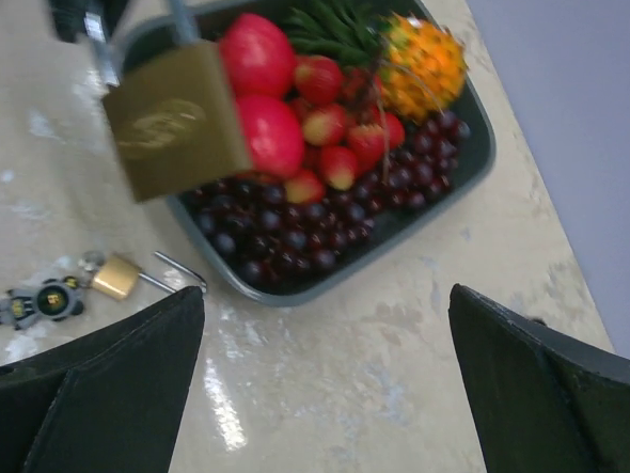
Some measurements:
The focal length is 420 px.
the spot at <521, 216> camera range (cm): 54.5
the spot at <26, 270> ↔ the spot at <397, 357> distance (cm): 33.1
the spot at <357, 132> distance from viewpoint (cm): 38.0
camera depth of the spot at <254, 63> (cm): 34.8
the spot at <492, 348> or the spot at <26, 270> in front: spot at <492, 348>
